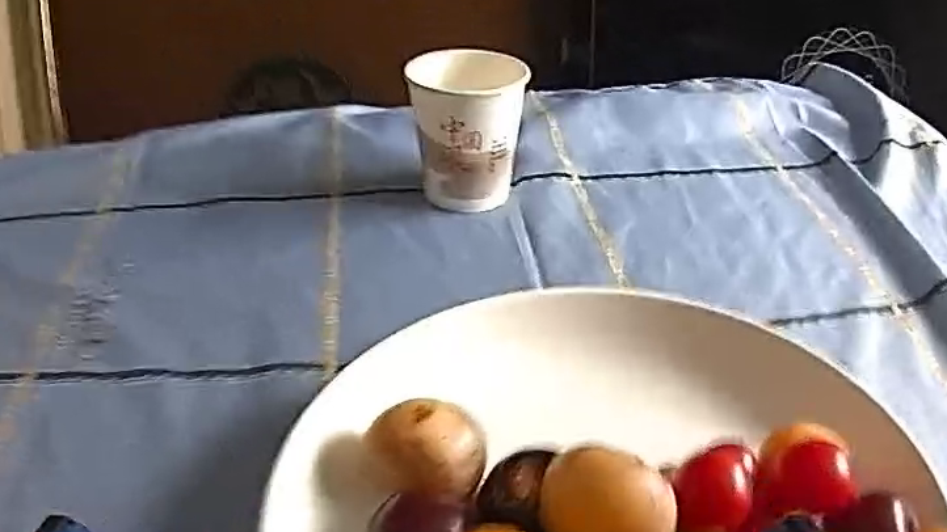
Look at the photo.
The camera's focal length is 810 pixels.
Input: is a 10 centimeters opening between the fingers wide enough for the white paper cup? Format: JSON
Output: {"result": true}
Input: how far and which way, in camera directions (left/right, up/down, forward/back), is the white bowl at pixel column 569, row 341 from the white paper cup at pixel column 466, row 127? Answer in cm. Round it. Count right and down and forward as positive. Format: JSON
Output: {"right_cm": 4, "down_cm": 12, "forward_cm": -9}
